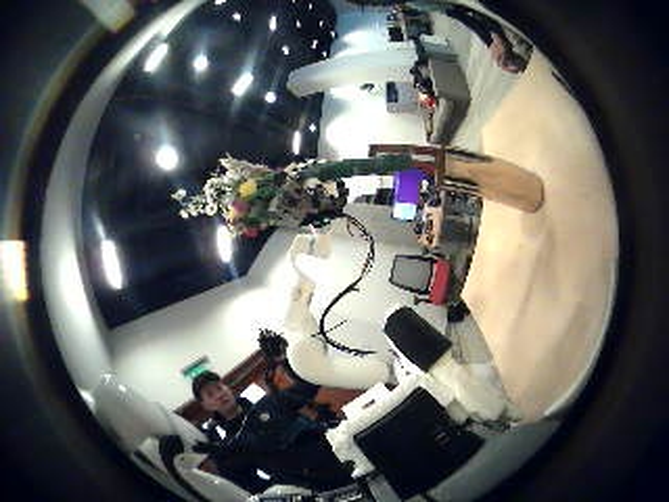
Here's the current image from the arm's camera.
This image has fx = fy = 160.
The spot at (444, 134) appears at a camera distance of seven feet.
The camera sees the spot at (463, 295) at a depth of two feet.
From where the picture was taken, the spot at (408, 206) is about six feet away.
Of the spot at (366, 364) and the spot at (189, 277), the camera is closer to the spot at (366, 364).
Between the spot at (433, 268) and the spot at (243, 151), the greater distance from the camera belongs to the spot at (243, 151).
